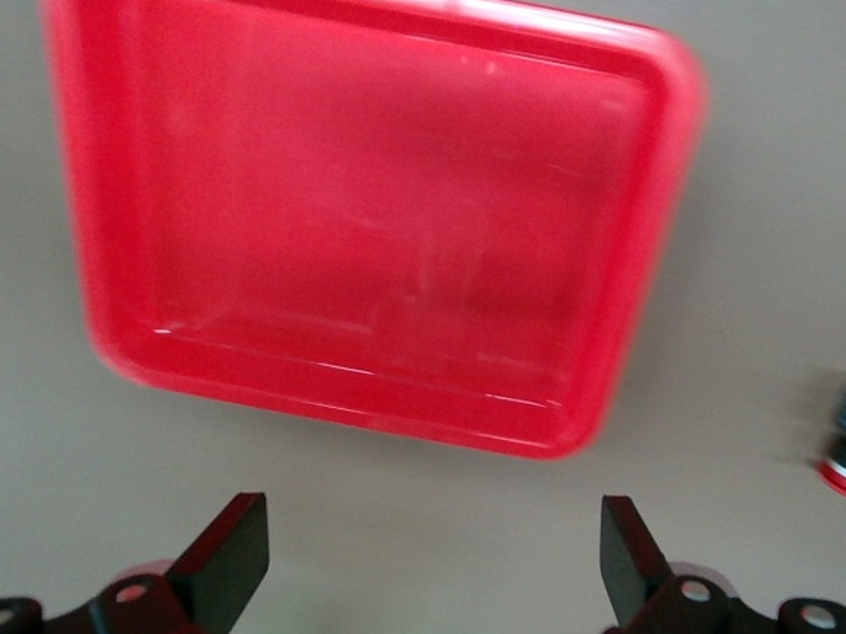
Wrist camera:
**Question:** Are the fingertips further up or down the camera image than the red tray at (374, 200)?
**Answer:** down

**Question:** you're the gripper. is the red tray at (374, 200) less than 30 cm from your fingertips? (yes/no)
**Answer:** yes

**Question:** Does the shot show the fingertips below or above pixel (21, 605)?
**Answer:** above

